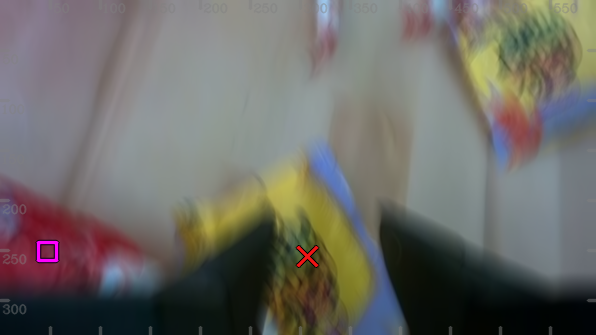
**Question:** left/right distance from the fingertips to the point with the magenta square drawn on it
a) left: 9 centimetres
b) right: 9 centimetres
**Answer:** a) left: 9 centimetres

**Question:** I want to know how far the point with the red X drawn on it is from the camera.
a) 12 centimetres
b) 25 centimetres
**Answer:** a) 12 centimetres

